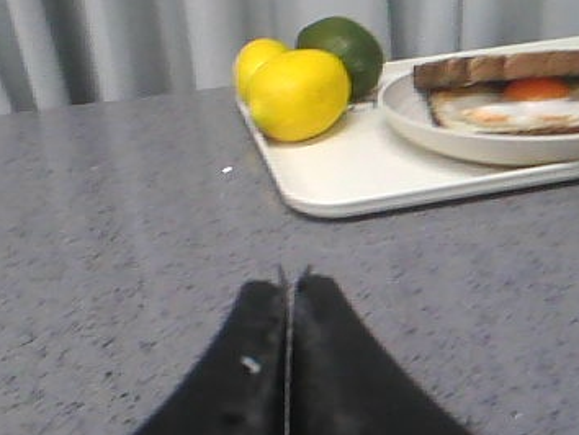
Estimate the distance from the camera to the tray @ 359,170. about 52.0 centimetres
teleop here, will the lemon @ 298,90 fit between the pads at 4 centimetres open? True or false? false
